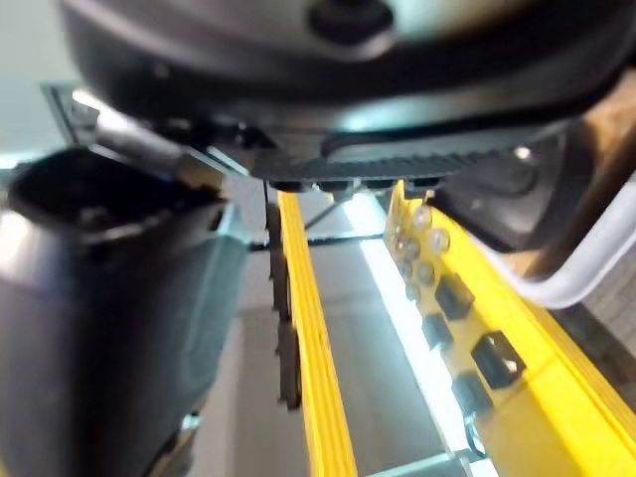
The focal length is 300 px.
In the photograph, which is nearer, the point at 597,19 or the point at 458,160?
the point at 597,19

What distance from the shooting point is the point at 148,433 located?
0.063 metres

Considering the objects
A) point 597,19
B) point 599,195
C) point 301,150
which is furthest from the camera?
point 599,195

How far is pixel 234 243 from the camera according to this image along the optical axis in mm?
77

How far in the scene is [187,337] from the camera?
0.068 metres

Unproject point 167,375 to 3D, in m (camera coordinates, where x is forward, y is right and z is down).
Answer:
(0.065, -0.034, 0.028)

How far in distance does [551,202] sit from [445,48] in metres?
0.233

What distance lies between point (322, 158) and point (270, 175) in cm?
1.6

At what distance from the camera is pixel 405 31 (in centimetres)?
4.1

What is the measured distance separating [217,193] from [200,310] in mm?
27

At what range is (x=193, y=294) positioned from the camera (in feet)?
0.217

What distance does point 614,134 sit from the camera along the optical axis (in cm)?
18.0

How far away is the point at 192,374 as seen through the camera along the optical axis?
73 millimetres

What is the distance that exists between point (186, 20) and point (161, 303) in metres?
0.047

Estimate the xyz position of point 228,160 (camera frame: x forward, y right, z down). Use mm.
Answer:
(66, -21, -18)

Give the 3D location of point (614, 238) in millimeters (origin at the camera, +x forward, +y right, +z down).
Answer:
(221, 214, -5)

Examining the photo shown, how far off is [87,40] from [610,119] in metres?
0.252

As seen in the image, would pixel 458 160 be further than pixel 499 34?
Yes

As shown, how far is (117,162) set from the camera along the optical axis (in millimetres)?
56

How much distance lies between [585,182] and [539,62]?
0.212 m

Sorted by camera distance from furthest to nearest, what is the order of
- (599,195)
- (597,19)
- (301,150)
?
1. (599,195)
2. (301,150)
3. (597,19)

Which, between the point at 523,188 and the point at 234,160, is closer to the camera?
the point at 234,160

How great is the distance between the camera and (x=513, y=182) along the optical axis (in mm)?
248
